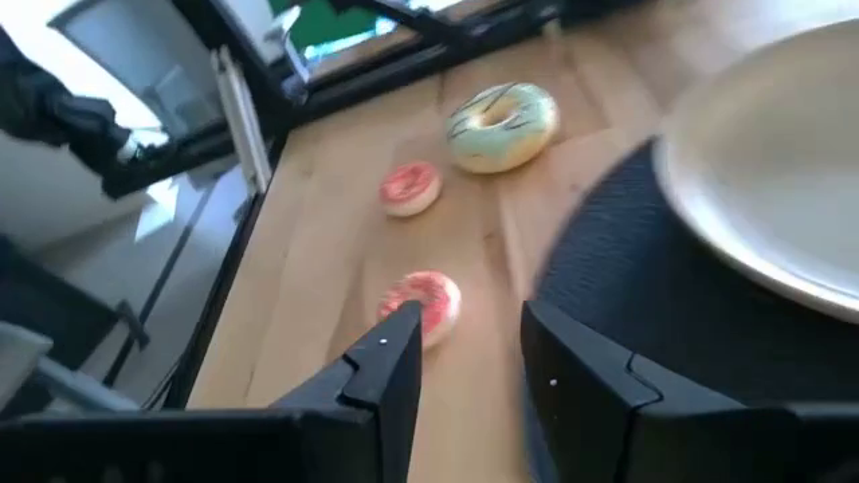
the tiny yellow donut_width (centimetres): 8.0
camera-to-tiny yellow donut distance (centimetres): 30.7
